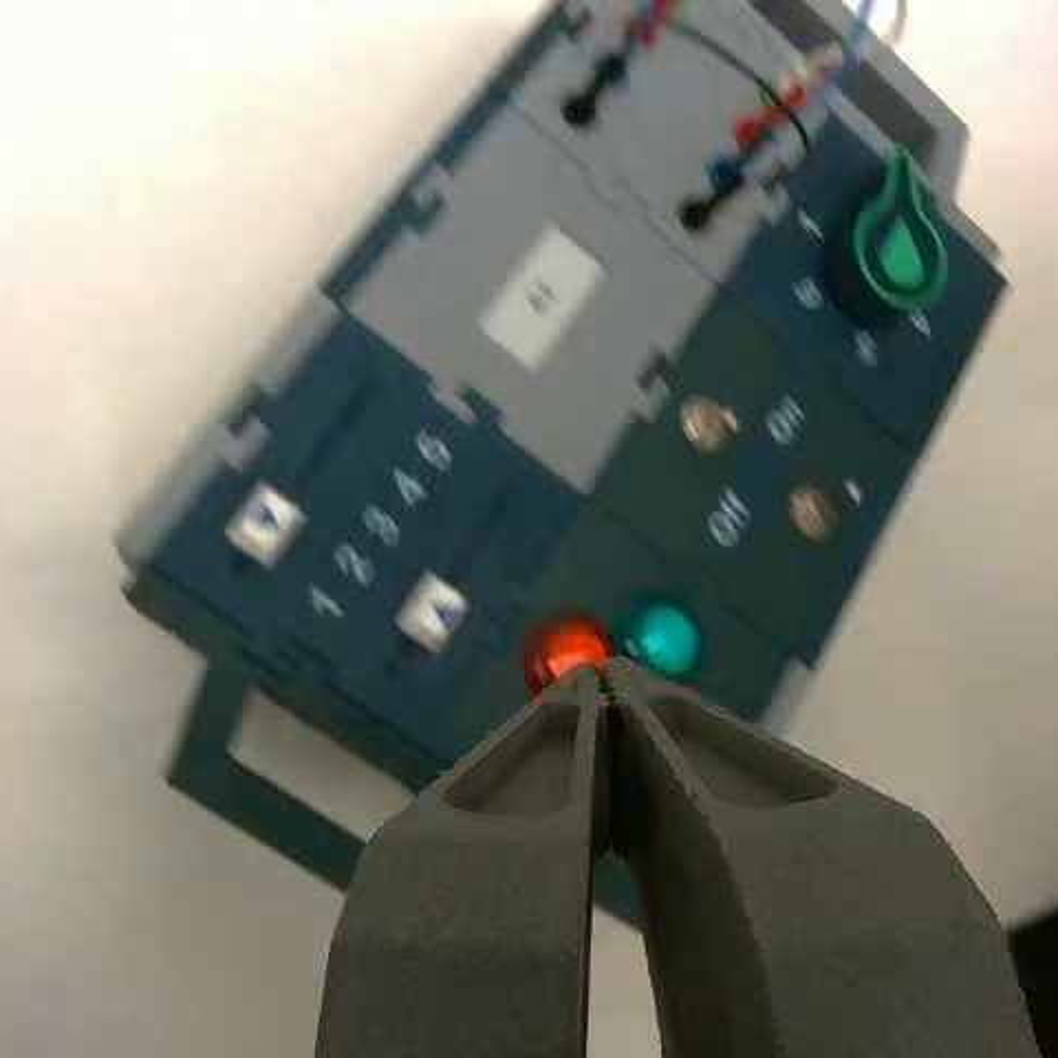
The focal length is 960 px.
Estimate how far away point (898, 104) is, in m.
0.403
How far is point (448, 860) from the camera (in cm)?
7.9
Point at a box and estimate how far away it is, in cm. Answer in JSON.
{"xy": [338, 508], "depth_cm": 29.5}
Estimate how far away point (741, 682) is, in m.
0.337
